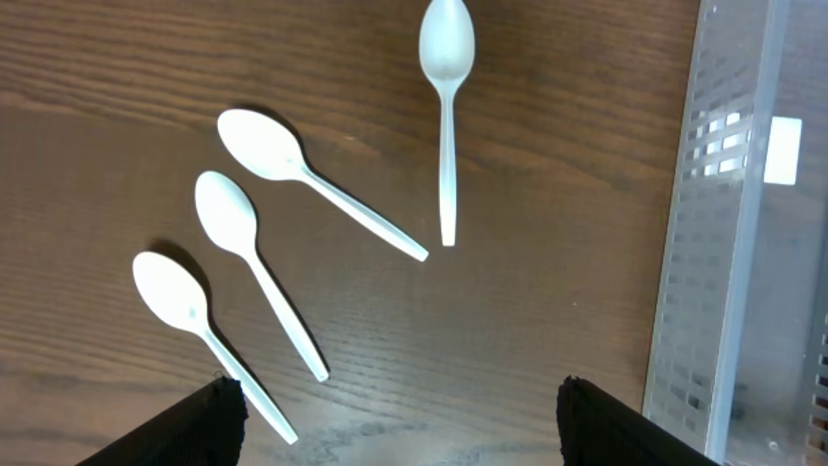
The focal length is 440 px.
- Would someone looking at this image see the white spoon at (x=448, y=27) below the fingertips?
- No
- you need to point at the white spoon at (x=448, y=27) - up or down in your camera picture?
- Up
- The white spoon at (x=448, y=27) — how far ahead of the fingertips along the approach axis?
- 25.6 cm
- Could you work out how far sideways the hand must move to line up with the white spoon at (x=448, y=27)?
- 3.5 cm right
